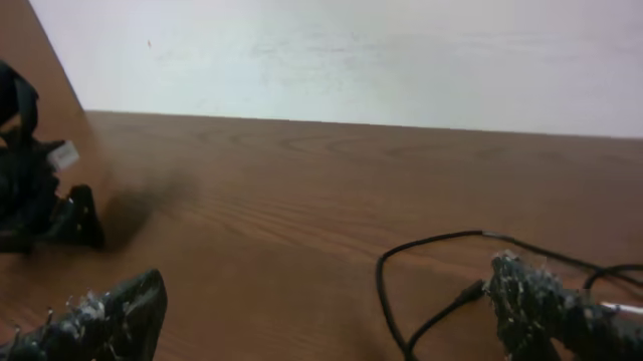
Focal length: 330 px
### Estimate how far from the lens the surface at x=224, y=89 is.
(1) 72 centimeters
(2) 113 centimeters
1

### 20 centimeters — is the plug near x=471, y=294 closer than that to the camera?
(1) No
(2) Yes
1

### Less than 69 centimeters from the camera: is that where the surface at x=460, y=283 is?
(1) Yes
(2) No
1

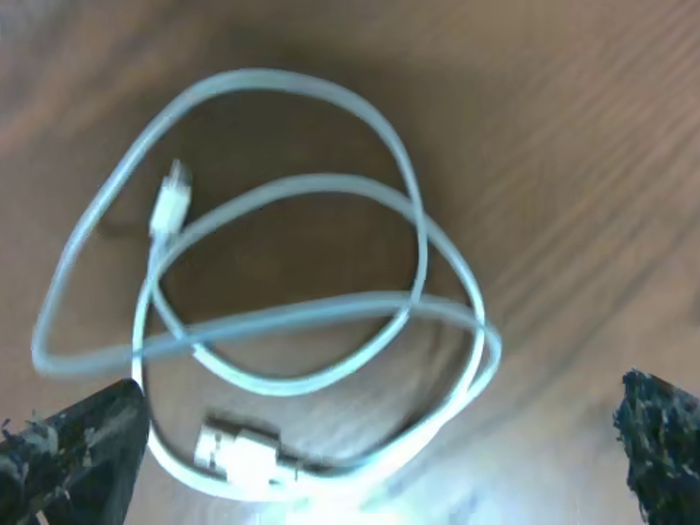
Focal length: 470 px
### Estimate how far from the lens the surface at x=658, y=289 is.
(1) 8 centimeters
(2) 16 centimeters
2

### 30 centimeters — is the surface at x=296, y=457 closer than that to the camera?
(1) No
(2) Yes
2

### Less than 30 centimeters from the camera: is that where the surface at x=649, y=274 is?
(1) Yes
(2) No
1

